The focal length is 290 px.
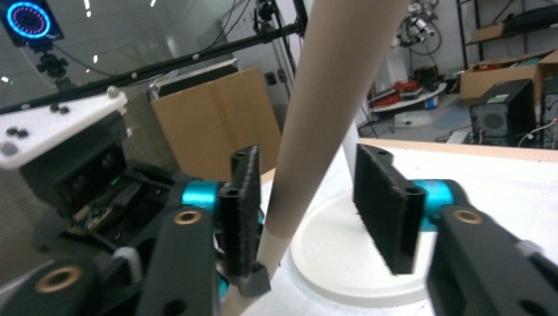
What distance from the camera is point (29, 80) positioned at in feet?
6.027

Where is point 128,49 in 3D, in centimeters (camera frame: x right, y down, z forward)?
(-116.9, -84.0, 220.7)

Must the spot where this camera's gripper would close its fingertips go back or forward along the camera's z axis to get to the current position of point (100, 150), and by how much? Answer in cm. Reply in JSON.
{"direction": "forward", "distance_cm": 4.1}

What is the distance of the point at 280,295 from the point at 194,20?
2601 millimetres

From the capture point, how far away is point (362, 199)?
0.108 m

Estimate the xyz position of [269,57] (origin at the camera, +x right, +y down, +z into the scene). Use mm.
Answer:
(-72, -740, 2112)

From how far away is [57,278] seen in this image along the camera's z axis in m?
0.053

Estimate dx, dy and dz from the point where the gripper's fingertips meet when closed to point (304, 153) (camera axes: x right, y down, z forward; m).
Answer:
(-0.001, -0.008, -0.025)

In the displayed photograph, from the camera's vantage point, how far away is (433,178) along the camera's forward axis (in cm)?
42.0

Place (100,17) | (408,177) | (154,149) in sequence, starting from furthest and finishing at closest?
(100,17) > (154,149) > (408,177)

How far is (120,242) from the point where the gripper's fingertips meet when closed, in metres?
0.111

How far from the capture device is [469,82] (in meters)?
2.268

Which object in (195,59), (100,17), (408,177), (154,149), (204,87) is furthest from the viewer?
(100,17)

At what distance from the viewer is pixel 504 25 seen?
95.07 inches

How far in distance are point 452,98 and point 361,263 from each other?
115.10 inches

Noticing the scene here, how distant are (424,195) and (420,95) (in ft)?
9.625

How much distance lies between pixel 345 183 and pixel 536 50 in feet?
10.190

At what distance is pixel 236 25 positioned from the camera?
2.397m

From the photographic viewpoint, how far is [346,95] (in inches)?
2.77

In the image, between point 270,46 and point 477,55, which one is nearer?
point 270,46

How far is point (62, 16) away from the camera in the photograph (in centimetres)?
198.3

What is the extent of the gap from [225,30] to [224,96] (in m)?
1.075

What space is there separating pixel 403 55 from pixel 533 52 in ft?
3.498

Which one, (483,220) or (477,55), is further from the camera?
(477,55)

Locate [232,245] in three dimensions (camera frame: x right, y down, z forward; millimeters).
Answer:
(-17, 32, 105)

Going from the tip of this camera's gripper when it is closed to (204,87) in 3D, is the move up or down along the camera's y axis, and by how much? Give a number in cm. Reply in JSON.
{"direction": "up", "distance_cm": 41.2}

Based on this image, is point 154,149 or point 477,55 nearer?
point 154,149
